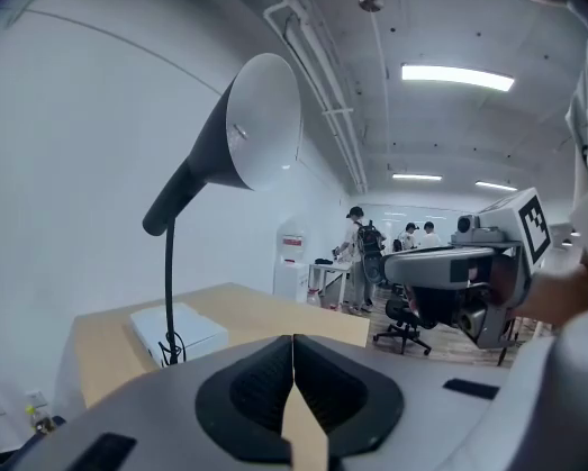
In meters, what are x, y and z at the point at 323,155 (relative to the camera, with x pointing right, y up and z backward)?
(0.531, 1.446, -2.915)

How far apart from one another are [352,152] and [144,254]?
333.9 cm

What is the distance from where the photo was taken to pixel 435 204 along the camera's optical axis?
13.579ft

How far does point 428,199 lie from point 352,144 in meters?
3.424

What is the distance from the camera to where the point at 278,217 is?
1.788 m

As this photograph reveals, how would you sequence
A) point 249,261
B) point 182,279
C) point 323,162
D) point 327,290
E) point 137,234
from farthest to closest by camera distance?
1. point 327,290
2. point 323,162
3. point 249,261
4. point 182,279
5. point 137,234

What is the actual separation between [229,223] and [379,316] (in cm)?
249.8

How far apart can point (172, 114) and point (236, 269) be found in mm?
1156

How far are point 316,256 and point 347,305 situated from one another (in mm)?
998

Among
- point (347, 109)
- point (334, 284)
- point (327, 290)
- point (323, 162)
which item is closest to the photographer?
point (347, 109)

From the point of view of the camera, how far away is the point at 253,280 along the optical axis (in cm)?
148.4

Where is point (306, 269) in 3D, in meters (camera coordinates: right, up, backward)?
(0.138, -0.372, -1.833)

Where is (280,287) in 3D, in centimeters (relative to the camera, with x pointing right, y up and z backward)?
(-14.1, -54.7, -172.7)

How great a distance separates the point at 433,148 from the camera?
3.245m

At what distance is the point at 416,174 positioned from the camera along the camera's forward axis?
11.529 feet

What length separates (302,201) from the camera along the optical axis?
2295 millimetres

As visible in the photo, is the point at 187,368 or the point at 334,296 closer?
the point at 187,368

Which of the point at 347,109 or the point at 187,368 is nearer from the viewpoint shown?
the point at 187,368

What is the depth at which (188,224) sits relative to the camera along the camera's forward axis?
92.3 centimetres

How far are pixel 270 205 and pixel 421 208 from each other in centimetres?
481.1

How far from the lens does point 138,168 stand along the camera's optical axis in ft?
2.074

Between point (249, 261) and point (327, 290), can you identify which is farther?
point (327, 290)

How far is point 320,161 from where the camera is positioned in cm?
282.6
